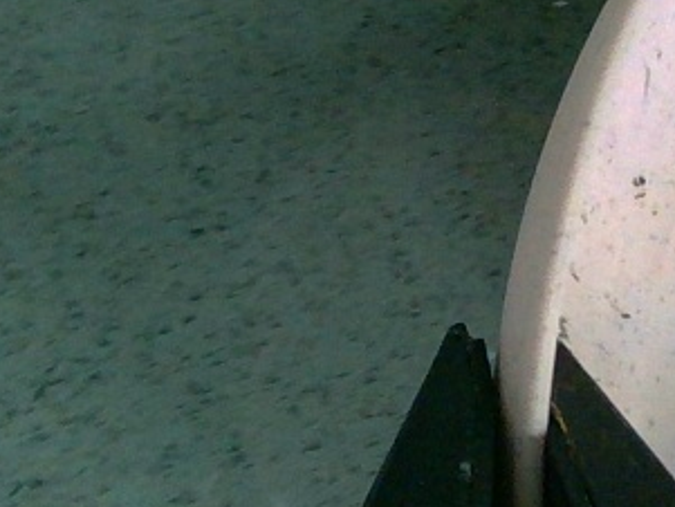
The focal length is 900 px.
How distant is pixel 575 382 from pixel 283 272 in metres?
0.153

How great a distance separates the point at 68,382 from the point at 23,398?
0.011 meters

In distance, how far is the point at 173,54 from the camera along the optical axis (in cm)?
23.6

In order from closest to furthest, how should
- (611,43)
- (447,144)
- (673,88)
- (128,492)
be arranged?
(611,43), (673,88), (128,492), (447,144)

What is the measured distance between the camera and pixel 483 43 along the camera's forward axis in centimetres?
25.3

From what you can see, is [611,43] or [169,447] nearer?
[611,43]

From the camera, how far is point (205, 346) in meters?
0.231

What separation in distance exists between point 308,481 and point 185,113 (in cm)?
9.9

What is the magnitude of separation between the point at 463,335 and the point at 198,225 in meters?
0.146

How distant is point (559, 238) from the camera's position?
0.087m

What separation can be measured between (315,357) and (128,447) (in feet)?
0.163

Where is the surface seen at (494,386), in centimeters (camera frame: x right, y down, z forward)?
(1.6, 1.3, 8.8)

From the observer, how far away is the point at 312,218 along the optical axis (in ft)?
0.785

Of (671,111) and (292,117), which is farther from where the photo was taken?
(292,117)

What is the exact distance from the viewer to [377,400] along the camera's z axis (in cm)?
23.8

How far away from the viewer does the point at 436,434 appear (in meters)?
0.081

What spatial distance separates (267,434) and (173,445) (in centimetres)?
2.3

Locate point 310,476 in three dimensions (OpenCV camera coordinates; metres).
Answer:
(-0.006, 0.056, 0.233)

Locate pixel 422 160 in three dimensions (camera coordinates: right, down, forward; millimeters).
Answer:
(24, -26, 246)

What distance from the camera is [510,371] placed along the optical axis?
0.290 ft

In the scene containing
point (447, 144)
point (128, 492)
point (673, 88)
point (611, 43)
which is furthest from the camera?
point (447, 144)

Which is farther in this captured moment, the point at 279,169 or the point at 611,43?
the point at 279,169

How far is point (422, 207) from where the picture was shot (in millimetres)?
245
